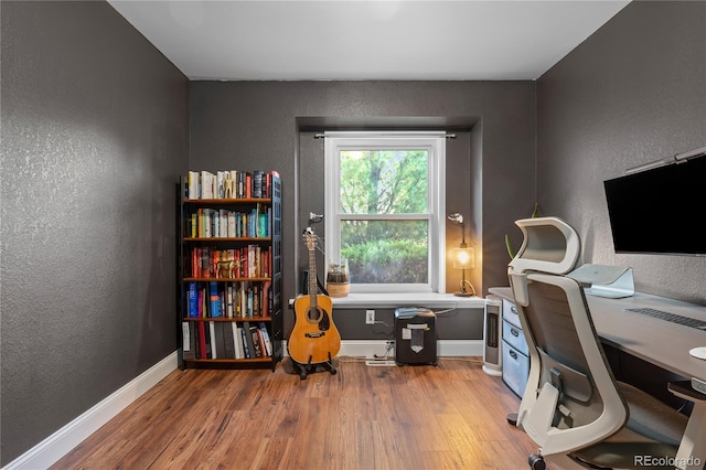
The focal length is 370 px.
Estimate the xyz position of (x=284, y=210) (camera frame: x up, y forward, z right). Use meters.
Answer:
(0.23, 3.38, -0.63)

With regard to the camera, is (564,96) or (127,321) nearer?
(127,321)

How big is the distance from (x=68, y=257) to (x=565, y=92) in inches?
139

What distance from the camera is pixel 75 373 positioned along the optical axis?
1975 mm

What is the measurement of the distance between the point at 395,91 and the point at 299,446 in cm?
286

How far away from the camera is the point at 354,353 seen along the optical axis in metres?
3.42

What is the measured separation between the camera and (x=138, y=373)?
8.40 feet

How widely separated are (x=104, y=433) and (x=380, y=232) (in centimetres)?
260

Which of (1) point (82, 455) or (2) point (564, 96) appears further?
(2) point (564, 96)

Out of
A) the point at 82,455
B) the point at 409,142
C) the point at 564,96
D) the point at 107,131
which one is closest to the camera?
the point at 82,455

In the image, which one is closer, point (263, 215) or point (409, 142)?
point (263, 215)

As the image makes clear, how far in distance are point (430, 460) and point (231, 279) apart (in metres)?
1.90

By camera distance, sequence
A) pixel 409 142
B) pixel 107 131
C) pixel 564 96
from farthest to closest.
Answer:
pixel 409 142 → pixel 564 96 → pixel 107 131

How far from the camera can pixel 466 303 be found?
11.1 feet

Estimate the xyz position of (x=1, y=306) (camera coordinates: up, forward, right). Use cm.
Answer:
(-30, 156, -148)

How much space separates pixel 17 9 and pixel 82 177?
79cm

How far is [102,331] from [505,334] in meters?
2.70

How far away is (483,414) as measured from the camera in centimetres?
231

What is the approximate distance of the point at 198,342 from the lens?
303 cm

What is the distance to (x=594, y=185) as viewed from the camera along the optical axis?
260 centimetres

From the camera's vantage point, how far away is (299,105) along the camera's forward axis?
3361 mm

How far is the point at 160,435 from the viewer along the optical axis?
2078 millimetres

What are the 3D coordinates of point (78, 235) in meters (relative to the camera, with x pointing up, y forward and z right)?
(0.00, 2.01, -1.48)
